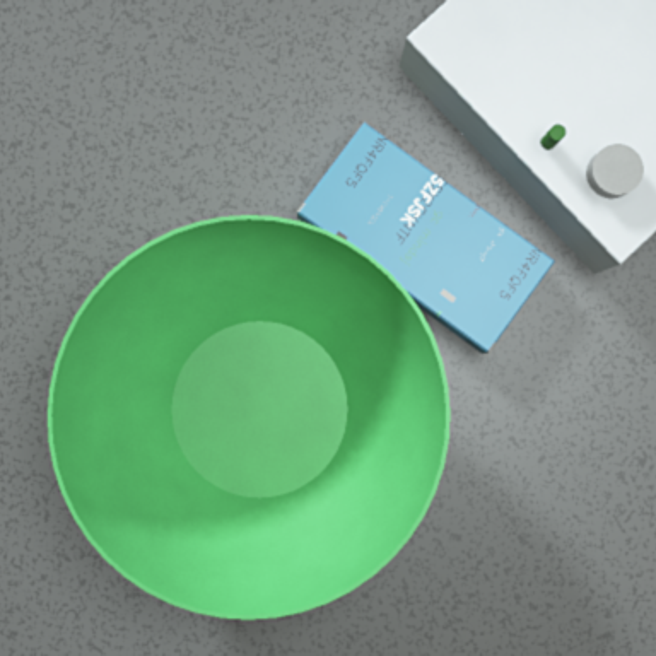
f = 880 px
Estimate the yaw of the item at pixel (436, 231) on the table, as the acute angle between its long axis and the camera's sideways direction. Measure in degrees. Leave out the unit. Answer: 36
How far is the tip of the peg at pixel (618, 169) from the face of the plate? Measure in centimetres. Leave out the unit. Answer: 0.8
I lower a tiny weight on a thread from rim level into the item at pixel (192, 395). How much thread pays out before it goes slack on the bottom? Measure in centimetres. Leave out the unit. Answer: 5.7
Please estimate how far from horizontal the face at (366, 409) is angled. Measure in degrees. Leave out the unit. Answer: 53
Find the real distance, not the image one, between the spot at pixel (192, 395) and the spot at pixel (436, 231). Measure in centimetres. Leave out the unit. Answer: 11.8
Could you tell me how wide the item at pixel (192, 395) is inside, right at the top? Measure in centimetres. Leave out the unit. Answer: 13.4
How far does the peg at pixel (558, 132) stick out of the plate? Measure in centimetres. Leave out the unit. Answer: 1.4
